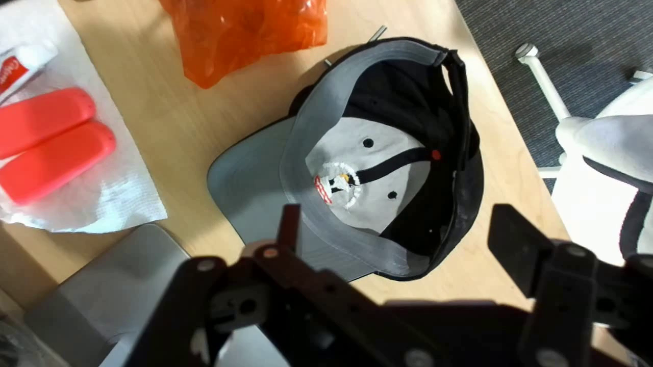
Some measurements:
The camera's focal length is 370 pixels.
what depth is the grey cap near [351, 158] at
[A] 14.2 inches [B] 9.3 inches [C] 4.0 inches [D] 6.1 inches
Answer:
A
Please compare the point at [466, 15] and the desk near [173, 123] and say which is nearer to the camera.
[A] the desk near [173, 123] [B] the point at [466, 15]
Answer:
A
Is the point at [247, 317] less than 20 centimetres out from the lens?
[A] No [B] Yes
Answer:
B
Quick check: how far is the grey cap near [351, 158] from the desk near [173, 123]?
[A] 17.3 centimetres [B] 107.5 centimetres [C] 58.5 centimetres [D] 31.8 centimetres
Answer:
A
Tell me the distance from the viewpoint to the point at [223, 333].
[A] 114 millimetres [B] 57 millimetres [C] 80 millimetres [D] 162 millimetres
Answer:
A
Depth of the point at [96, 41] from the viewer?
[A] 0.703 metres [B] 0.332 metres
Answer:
B
